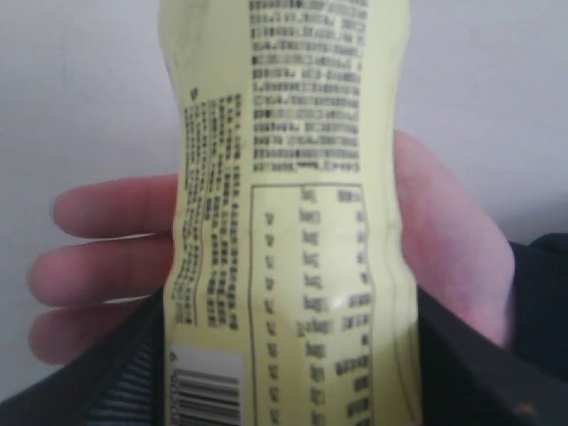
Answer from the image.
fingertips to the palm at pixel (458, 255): right by 5.4 centimeters, then up by 0.8 centimeters, then forward by 2.1 centimeters
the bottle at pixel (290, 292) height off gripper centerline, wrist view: up by 3.0 centimeters
